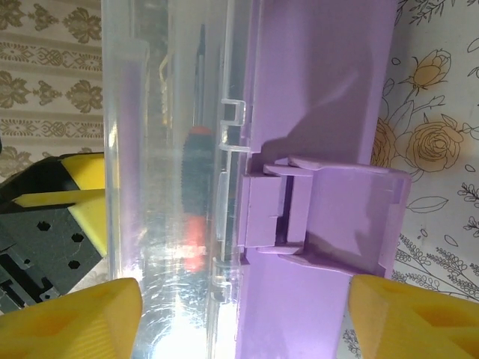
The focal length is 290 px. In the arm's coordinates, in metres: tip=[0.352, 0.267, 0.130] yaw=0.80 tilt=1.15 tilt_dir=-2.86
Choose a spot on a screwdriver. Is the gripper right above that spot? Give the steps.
Screwdriver: at (196, 172)
Where the gripper would land: (359, 267)
Gap right in the picture ≈ -0.030 m
Gap up in the picture ≈ 0.039 m
Picture right, in the arm's axes = (cos(yaw), sin(yaw)) = (cos(0.80), sin(0.80)) = (0.697, 0.717)
Picture up, in the arm's axes = (-sin(yaw), cos(yaw)) = (-0.717, 0.697)
Move = gap right × picture right + gap up × picture up = -0.030 × (0.697, 0.717) + 0.039 × (-0.717, 0.697) = (-0.049, 0.006) m
Target = tip + move = (0.352, 0.267) + (-0.049, 0.006) = (0.303, 0.273) m
Distance to move = √((-0.049)² + 0.006²) = 0.049 m
Lined up (within 0.02 m)? 0.049 ≥ 0.02, so no
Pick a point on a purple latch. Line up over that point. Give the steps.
Purple latch: at (299, 217)
Where the gripper would land: (359, 267)
Gap right in the picture ≈ -0.017 m
Gap up in the picture ≈ 0.020 m
Picture right, in the arm's axes = (cos(yaw), sin(yaw)) = (cos(0.80), sin(0.80)) = (0.697, 0.717)
Picture up, in the arm's axes = (-sin(yaw), cos(yaw)) = (-0.717, 0.697)
Move = gap right × picture right + gap up × picture up = -0.017 × (0.697, 0.717) + 0.020 × (-0.717, 0.697) = (-0.026, 0.002) m
Target = tip + move = (0.352, 0.267) + (-0.026, 0.002) = (0.326, 0.269) m
Distance to move = √((-0.026)² + 0.002²) = 0.026 m
Lined up before moving (within 0.02 m)? 0.026 ≥ 0.02, so no
